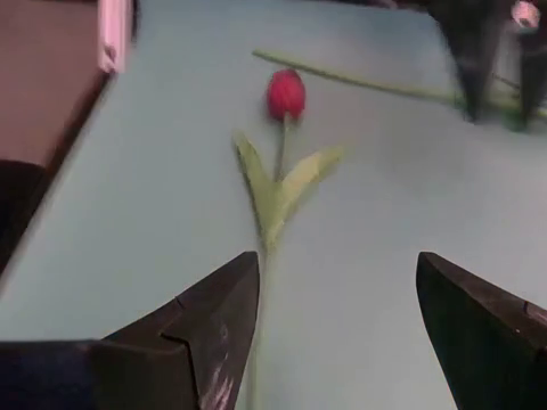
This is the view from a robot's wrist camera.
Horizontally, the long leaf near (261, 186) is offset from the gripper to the left.
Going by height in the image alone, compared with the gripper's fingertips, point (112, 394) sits lower.
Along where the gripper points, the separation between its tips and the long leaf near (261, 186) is 16 centimeters.
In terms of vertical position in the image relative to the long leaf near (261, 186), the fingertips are further down.
